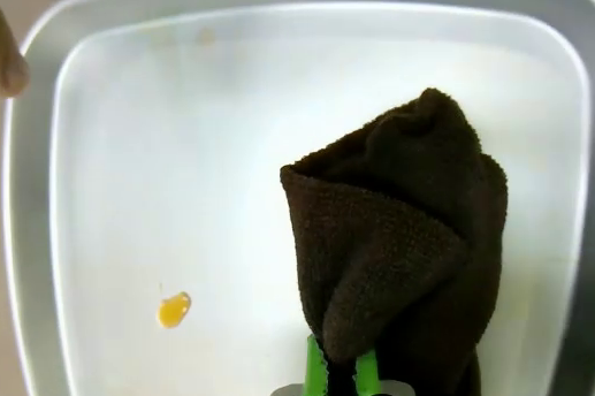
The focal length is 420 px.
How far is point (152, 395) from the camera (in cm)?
20.8
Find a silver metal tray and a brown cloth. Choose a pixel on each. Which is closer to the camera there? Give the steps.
Silver metal tray: pixel (189, 78), depth: about 17.8 cm
Brown cloth: pixel (398, 207), depth: about 12.0 cm
Compare the depths: 12.0 < 17.8
Closer: brown cloth
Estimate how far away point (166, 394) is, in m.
0.206
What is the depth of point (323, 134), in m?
0.168
